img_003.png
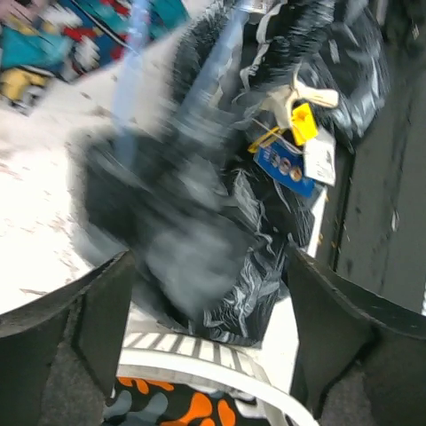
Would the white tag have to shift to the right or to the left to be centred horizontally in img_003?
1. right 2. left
2. left

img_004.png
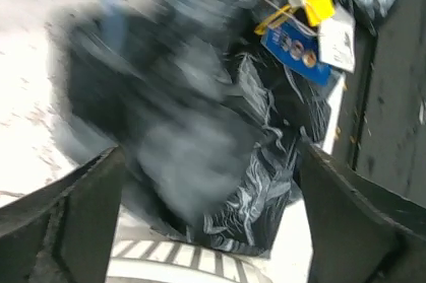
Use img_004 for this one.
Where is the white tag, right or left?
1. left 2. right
2. right

